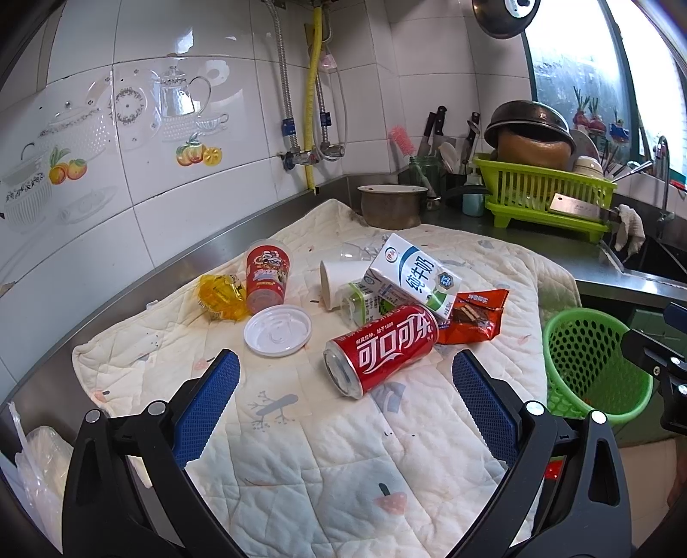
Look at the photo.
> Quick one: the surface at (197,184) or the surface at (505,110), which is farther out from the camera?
The surface at (505,110).
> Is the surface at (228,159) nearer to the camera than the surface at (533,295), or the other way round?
The surface at (533,295).
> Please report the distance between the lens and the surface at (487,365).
10.0 inches.
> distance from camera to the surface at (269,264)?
15.9 inches.
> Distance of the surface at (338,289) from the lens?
14.0 inches.
